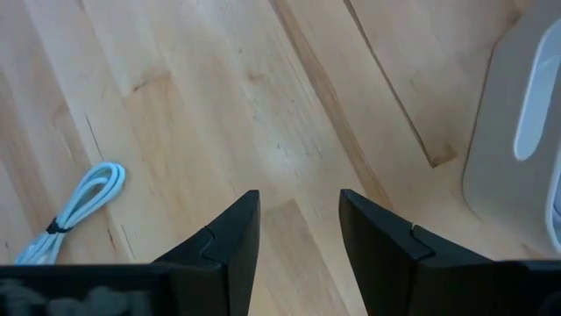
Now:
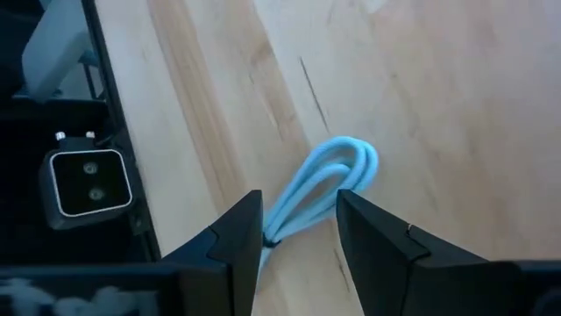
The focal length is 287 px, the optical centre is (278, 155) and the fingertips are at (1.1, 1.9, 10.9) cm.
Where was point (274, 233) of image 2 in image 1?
[64, 221]
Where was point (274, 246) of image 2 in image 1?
[66, 231]
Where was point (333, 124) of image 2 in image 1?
[105, 155]
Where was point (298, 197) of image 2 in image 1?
[79, 196]
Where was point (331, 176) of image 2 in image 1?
[96, 184]
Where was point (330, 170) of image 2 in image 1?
[97, 181]
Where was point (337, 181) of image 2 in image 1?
[100, 187]
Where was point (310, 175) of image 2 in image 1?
[86, 182]
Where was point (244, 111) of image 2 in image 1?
[50, 146]
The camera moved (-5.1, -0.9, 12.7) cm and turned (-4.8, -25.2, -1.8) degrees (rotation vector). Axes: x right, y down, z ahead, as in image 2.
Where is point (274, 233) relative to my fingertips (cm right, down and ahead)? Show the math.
Same point in image 1: (64, 221)
Lens distortion: too large to triangulate
Estimated depth ≈ 12.6 cm
Right of the camera = (x - centre x) × depth / focal length = (274 - 278) × 12.6 / 287 = -0.2 cm
Down from the camera = (y - centre y) × depth / focal length = (233 - 155) × 12.6 / 287 = 3.4 cm
Offset = (right, down, depth) - fingertips = (-0.2, 3.4, 12.6) - (1.1, 1.9, 10.9) = (-1.3, 1.5, 1.7) cm
Between the fingers? no
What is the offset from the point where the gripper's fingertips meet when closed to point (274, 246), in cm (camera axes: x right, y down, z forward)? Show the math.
Same point in image 1: (66, 231)
Lens distortion: small
With the camera's turn undone = (66, 231) rotated by (4.8, 25.2, 1.8) degrees = (221, 191)
Parallax in y = 191 - 246 = -55 px
Pixels from centre = 191 - 155 = 36 px
Depth = (focal length × move down - pixels from centre × move ahead) / parallax = (287 × (-0.9) - 36 × 12.7) / (-55) = (-258.3 - 457.2) / (-55) = -715.5 / (-55) = 13.0 cm
Right of the camera = (x - centre x) × depth / focal length = (274 - 278) × 13.0 / 287 = -0.2 cm
Down from the camera = (y - centre y) × depth / focal length = (246 - 155) × 13.0 / 287 = 4.1 cm
Offset = (right, down, depth) - fingertips = (-0.2, 4.1, 13.0) - (1.1, 1.9, 10.9) = (-1.3, 2.2, 2.1) cm
Between the fingers? no
